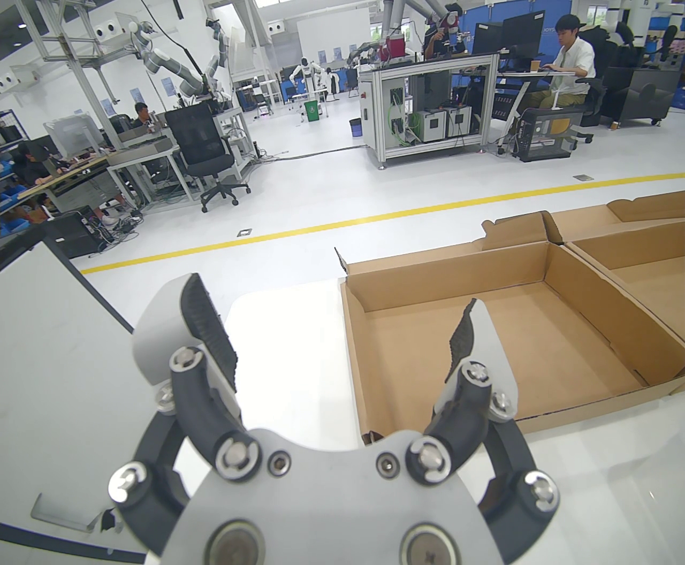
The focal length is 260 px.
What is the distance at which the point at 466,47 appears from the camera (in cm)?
267.0

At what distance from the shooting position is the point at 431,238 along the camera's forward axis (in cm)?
177.2

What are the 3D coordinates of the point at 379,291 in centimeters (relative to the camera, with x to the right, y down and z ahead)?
(7.1, 0.9, 39.6)

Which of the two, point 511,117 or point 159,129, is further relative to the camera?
point 159,129

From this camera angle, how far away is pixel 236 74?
5225mm

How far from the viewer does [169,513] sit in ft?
0.18

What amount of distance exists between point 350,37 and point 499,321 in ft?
21.29

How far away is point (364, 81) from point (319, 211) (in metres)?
1.57

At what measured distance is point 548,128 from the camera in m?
2.36

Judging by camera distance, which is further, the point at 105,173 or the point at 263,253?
the point at 105,173

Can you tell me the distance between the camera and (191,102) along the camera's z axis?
3.28 metres

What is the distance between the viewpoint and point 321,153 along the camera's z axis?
3.85 metres

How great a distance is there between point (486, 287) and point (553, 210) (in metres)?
2.03

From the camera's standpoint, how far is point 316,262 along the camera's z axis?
5.886 ft

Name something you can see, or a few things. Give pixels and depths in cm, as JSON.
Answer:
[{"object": "cardboard box", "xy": [556, 342], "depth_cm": 30.7}]

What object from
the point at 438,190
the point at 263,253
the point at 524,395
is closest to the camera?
the point at 524,395

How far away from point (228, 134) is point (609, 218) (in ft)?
12.42

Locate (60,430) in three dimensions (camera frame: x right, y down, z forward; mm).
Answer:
(-408, 215, 343)
